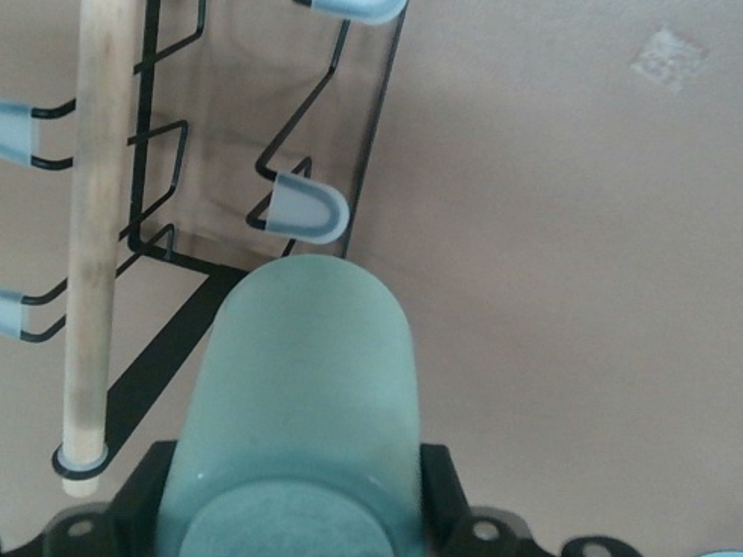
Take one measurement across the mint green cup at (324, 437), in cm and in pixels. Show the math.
Actual size ≈ 5.8 cm
Edges: (182, 437), (419, 437)
Size in the image = 419 - 182 = 237 px
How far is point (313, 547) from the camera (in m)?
0.122
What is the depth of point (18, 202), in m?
0.371
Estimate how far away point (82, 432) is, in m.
0.215
